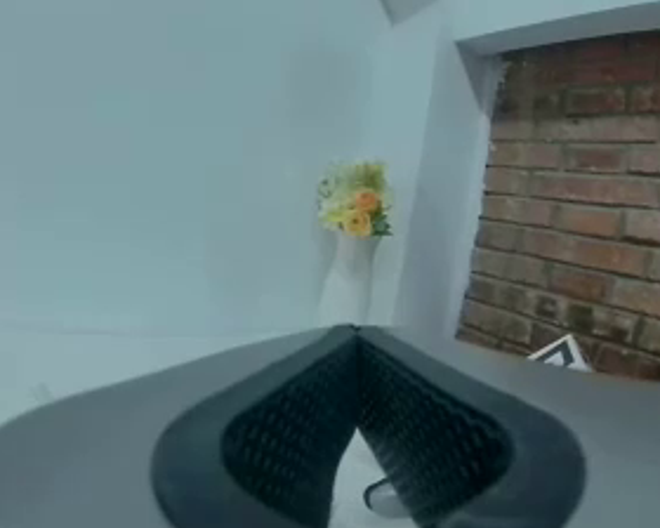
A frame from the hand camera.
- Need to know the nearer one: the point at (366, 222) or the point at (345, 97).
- The point at (366, 222) is in front.
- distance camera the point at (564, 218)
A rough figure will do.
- Its depth is about 57 cm.
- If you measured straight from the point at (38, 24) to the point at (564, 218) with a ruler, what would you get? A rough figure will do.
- 90 cm
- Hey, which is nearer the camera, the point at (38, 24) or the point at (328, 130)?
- It's the point at (38, 24).
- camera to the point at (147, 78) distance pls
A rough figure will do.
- Its depth is about 45 cm.
